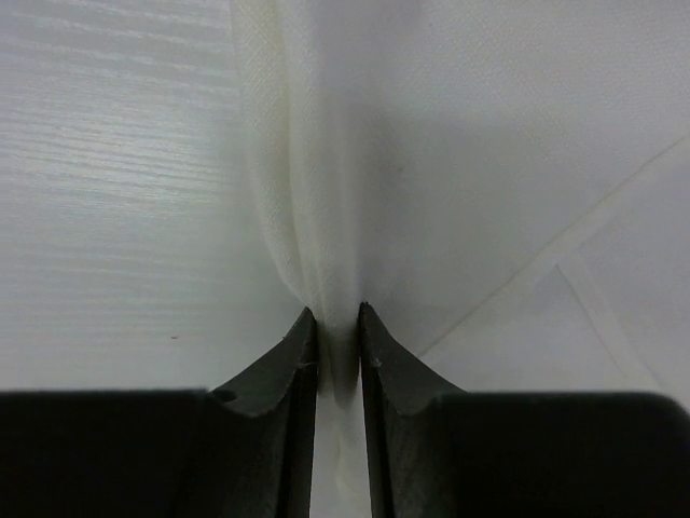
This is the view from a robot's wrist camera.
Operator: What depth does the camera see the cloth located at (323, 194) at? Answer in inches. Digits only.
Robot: 5.1
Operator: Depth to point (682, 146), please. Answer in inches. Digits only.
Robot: 5.5
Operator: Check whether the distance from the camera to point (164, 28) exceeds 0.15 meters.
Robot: no
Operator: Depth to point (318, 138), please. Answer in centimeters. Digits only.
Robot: 12.2
